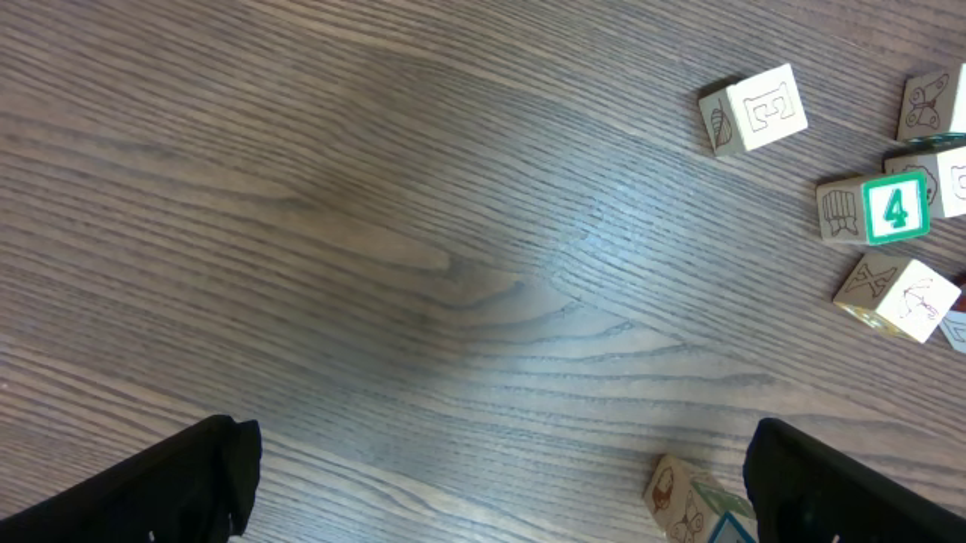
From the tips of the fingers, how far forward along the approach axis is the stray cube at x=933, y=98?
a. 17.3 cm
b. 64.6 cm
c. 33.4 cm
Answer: a
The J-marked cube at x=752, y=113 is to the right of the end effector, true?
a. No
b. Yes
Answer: b
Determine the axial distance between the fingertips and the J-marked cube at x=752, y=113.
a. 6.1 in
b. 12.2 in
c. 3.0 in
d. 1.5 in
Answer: a
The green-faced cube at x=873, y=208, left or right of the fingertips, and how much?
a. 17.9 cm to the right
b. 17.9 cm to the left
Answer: a
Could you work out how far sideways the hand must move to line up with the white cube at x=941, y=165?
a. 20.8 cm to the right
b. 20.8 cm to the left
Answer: a
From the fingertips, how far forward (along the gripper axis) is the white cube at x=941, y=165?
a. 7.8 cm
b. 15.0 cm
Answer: b
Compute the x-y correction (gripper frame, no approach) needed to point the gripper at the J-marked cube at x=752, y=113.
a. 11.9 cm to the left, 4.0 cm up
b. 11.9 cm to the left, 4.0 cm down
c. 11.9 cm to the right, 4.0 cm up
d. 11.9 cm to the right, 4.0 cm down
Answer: c
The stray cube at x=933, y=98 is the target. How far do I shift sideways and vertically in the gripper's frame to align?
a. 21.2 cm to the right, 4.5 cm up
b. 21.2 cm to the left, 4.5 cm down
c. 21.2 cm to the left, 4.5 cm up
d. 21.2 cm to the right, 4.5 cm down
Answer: a
